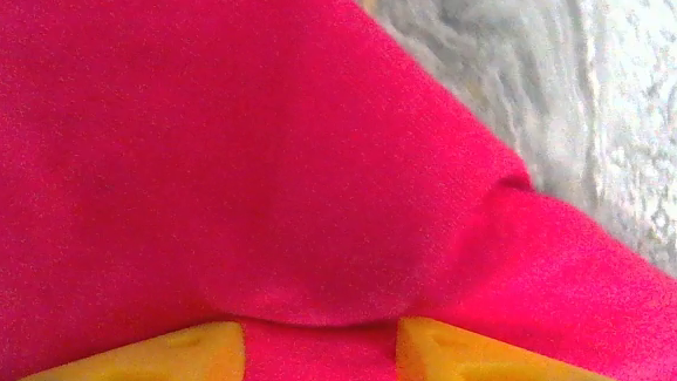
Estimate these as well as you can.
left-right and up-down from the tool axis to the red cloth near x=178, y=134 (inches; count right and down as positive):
[-0.9, -1.7]
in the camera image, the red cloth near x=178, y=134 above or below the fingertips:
above
